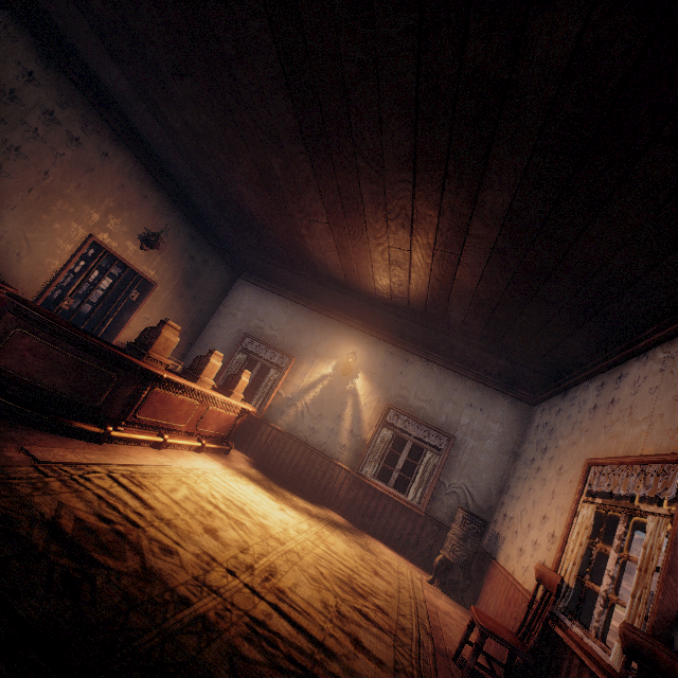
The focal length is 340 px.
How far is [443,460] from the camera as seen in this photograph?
683 centimetres

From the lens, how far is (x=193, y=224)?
7.35 metres

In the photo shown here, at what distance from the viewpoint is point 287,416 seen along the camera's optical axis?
7.79 m

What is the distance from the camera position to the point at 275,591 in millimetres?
2766

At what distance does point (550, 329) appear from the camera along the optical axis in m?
4.64

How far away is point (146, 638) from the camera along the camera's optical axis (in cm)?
170

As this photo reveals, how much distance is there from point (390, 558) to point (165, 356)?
4.78 meters

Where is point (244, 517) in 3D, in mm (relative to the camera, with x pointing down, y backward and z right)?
(2056, -3904, -1092)

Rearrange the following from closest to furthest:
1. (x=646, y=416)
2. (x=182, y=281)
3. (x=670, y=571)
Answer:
1. (x=670, y=571)
2. (x=646, y=416)
3. (x=182, y=281)

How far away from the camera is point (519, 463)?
6254 millimetres

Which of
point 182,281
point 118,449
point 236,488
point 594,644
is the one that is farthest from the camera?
point 182,281

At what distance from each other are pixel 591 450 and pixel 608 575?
150 centimetres

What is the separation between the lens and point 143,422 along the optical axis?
4414 millimetres

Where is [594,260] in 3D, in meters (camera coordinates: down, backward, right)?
(-0.76, -3.26, 2.46)

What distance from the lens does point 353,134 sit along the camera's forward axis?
3348 millimetres

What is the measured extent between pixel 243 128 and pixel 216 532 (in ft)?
14.6

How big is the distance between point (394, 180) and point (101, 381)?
3891 millimetres

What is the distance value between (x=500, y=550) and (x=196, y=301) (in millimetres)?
8003

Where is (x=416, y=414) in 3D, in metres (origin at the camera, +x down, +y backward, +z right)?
(1.64, -7.32, 1.68)

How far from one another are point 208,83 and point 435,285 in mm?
3767

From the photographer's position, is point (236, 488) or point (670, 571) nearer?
point (670, 571)

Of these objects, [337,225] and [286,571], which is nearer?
[286,571]

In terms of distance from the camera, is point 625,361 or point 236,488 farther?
point 236,488
